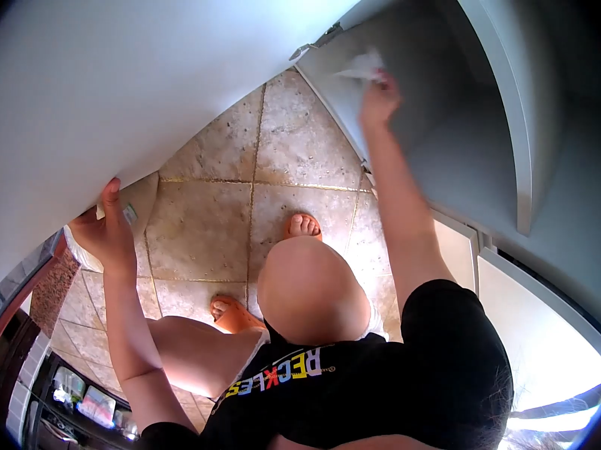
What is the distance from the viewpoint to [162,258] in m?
0.566

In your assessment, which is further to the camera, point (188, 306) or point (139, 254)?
point (188, 306)

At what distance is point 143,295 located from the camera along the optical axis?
0.593m

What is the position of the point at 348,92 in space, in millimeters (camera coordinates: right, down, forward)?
(93, -253, 387)

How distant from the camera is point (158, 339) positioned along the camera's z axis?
1.085 feet

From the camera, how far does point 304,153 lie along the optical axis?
0.574 meters

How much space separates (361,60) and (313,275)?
0.393 m

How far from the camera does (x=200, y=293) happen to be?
649 mm

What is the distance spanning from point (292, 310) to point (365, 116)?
31.6 cm

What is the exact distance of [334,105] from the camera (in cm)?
40.8

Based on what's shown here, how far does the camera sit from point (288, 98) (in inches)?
20.03

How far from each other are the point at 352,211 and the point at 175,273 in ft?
1.815

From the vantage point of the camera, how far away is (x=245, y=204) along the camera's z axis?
578 mm

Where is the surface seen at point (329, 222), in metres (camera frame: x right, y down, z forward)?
(0.082, -0.007, 0.662)

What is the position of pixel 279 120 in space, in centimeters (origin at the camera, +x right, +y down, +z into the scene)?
(-5.1, -25.5, 52.6)

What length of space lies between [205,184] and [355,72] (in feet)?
1.398

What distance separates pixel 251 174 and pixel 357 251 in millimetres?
411

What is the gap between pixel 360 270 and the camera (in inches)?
30.42

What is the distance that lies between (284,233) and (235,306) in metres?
0.270
